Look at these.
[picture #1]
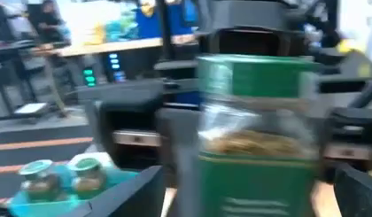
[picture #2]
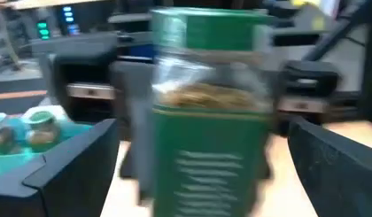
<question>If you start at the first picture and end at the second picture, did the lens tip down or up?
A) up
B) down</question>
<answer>B)</answer>
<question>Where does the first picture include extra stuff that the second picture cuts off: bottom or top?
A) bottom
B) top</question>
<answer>B)</answer>
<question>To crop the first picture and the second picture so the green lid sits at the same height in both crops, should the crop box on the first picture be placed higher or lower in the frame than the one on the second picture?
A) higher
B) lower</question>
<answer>B)</answer>
